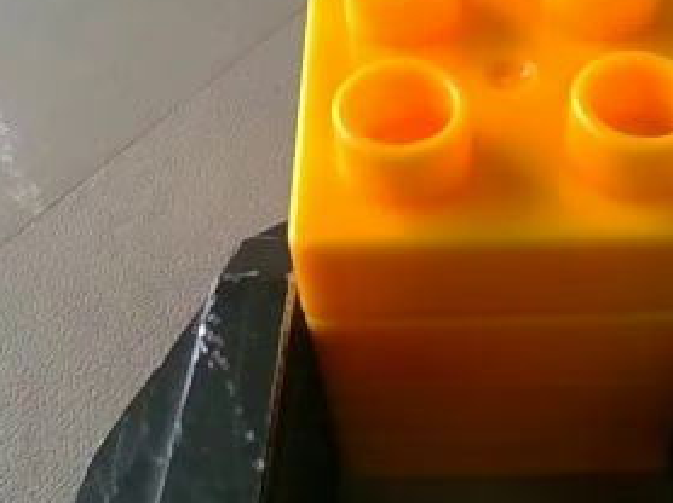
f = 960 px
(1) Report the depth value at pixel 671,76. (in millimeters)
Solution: Around 67 millimeters
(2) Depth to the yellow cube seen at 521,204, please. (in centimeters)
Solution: Around 6.5 centimeters
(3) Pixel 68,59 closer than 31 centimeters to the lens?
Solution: Yes
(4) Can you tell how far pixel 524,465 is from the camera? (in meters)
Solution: Around 0.082 meters
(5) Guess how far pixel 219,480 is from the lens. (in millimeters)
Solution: Around 63 millimeters
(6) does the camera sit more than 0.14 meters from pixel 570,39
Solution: No
